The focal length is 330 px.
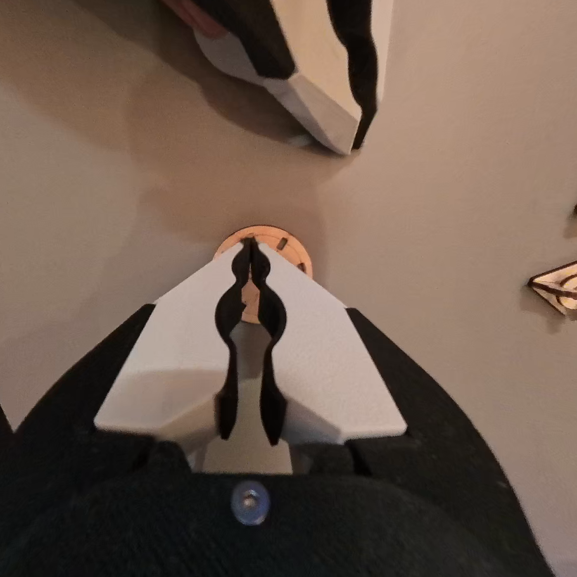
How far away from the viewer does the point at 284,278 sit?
4.25 inches

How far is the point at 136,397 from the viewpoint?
2.65 inches

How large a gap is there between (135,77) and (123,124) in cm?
2.1

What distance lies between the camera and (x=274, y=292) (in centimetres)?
10.1

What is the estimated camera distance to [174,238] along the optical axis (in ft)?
0.537

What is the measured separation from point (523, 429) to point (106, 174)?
27.2 centimetres

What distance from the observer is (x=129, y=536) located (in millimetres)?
46

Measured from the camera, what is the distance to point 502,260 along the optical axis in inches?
7.14

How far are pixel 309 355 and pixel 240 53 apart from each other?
109 mm

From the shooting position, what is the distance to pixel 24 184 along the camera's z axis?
14.8cm

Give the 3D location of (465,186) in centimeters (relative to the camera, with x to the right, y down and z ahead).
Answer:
(8.2, -5.0, 16.7)

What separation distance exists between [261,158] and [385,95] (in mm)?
62

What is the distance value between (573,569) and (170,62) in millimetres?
397

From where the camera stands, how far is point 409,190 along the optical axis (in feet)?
0.544

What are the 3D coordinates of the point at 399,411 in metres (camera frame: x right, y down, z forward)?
(0.021, 0.024, 0.071)

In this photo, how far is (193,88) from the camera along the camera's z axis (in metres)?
0.142

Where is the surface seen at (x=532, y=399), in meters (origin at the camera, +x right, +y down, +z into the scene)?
(0.136, 0.062, 0.211)
